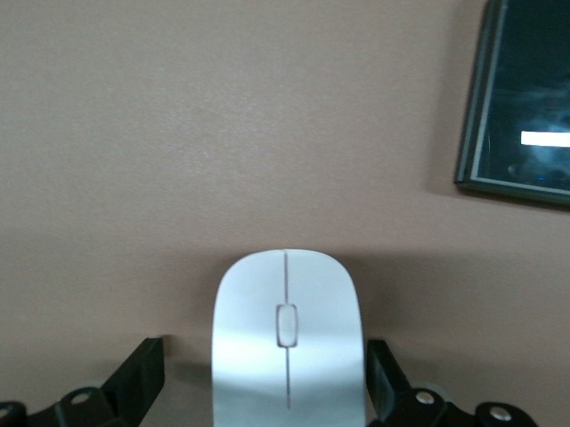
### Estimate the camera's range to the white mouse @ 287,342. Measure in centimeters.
12.5 centimeters.

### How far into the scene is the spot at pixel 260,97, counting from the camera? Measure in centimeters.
14.8 centimeters.

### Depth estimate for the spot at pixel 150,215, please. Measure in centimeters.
15.3 centimeters.

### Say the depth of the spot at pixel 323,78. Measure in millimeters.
147 millimeters.

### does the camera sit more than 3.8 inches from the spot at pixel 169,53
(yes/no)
Yes.

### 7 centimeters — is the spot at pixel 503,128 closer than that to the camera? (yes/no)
No.

